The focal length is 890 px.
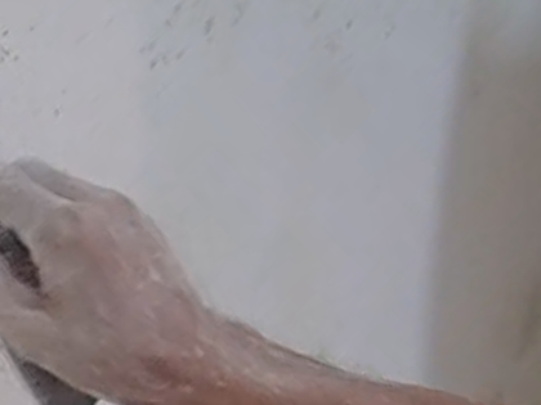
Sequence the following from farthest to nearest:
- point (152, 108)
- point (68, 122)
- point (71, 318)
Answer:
1. point (152, 108)
2. point (68, 122)
3. point (71, 318)

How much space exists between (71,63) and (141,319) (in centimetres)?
19.2

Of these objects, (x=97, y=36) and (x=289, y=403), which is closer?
(x=289, y=403)

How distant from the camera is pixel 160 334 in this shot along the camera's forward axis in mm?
351

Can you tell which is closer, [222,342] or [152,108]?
[222,342]

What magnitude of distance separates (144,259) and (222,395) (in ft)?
0.21

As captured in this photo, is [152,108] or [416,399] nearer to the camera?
[416,399]

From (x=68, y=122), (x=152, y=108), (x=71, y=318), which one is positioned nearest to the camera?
(x=71, y=318)

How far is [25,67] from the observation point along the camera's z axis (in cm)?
45.5

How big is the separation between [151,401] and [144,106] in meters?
0.22

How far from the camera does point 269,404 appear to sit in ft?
1.16

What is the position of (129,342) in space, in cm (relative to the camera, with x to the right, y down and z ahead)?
(-5.5, 5.5, 34.7)

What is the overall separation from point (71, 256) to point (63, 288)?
0.52 inches

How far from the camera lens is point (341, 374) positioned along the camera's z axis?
1.220ft

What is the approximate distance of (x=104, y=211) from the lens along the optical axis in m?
0.35

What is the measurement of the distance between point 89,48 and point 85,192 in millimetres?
151

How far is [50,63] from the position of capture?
47.3 cm

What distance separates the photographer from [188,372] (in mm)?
352

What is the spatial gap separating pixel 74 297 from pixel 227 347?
0.216 ft

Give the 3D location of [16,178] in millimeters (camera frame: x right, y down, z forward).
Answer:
(-104, -10, 359)

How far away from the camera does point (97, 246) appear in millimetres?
345

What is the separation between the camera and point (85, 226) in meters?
0.34

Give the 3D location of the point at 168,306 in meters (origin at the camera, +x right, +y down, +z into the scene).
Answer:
(-0.042, 0.042, 0.360)
